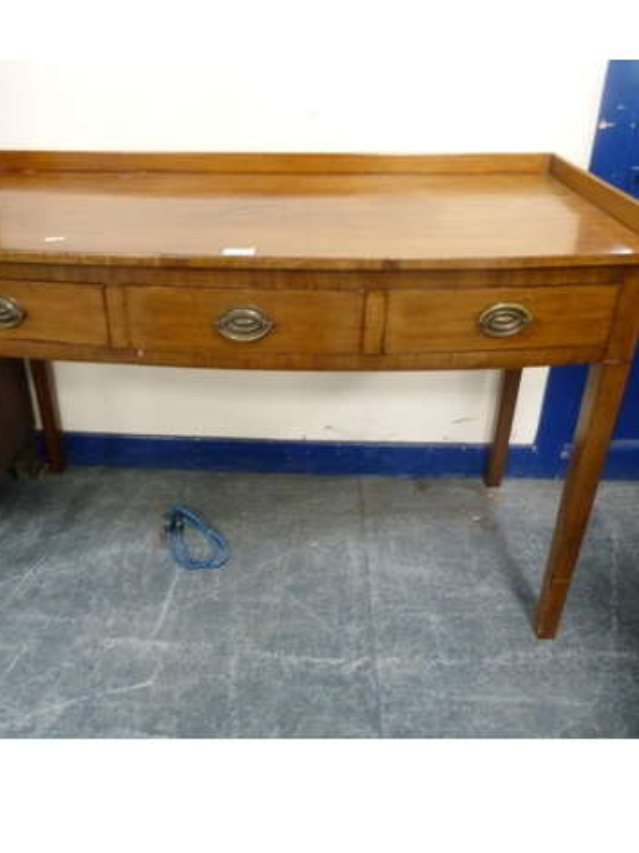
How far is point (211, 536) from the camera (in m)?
1.946
